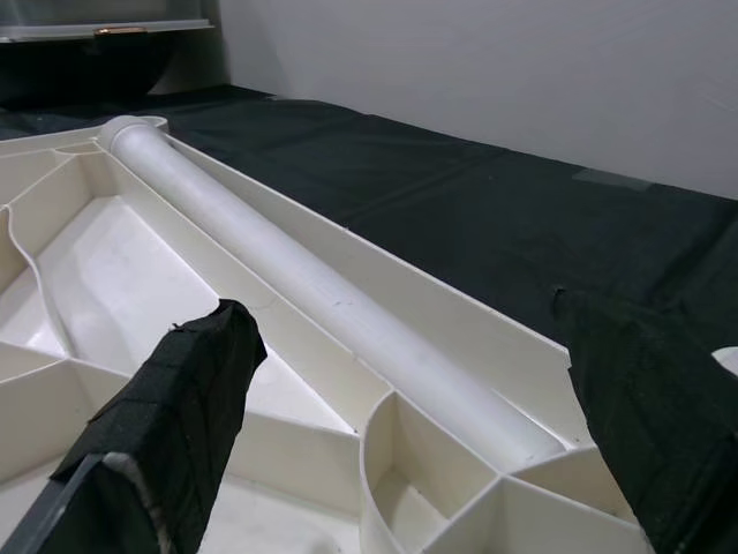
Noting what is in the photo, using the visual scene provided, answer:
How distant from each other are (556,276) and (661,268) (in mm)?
68

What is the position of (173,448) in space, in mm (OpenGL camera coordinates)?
(-28, -23, -65)

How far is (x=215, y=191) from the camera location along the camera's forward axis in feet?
1.00

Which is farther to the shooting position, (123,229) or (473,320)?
(123,229)

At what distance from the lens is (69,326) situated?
21.2cm

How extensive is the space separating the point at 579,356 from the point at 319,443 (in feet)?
0.25

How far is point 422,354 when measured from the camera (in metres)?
0.17

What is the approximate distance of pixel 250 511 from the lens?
0.14 meters

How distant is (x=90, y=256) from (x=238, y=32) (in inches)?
26.08

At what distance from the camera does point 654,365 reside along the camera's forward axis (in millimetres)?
71

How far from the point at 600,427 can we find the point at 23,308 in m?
0.25

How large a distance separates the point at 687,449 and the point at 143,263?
0.854ft

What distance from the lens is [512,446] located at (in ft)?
0.46

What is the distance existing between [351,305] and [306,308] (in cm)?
2.0

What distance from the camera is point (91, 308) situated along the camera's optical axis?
22.4 centimetres

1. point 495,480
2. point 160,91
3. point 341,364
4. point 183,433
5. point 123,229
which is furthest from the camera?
point 160,91

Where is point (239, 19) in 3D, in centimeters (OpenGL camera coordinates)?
(-23.1, 43.6, -77.5)

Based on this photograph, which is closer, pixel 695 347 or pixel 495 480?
pixel 695 347

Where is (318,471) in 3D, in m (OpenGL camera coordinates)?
(-0.017, -0.054, -0.137)

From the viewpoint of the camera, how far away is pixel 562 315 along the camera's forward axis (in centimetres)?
9.9

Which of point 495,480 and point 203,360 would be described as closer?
point 203,360

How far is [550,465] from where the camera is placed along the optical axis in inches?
4.88

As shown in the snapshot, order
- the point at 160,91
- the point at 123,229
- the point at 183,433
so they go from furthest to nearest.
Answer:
the point at 160,91 > the point at 123,229 > the point at 183,433
